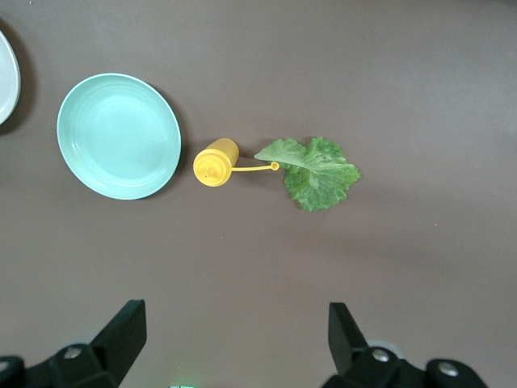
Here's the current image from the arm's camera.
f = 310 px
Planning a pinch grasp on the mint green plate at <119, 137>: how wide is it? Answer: 199 millimetres.
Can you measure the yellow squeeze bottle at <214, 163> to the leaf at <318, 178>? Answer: 202 millimetres.
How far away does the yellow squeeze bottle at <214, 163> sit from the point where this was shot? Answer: 375 millimetres.
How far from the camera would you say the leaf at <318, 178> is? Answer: 510 millimetres.
